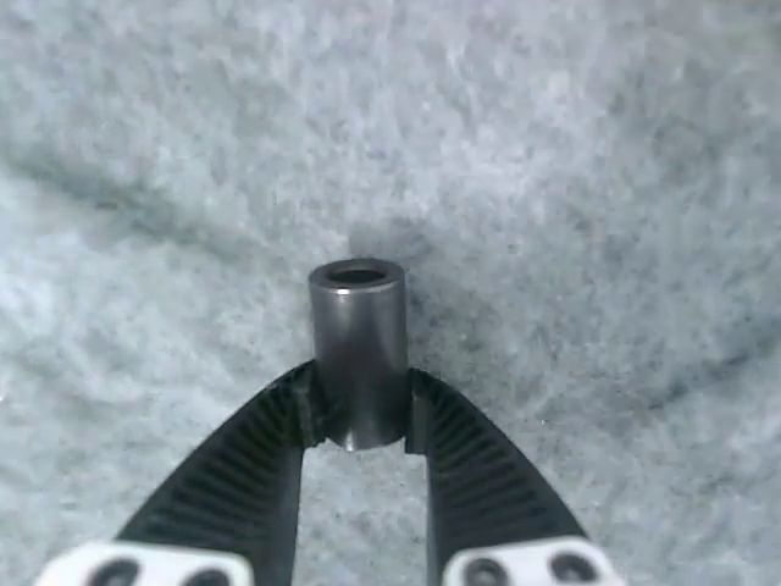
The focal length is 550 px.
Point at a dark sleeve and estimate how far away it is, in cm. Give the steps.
Location: (358, 324)
Endpoints: (355, 259), (368, 448)
Apparent size = √((368 − 355)² + (448 − 259)²) = 189 px
Physical size ≈ 3.8 cm
Depth = focal length × physical size ÷ apparent size = 550 × 3.8 ÷ 189 = 11.1 cm
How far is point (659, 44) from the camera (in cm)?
10.5
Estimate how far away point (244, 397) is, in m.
0.124
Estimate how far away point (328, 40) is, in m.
0.102
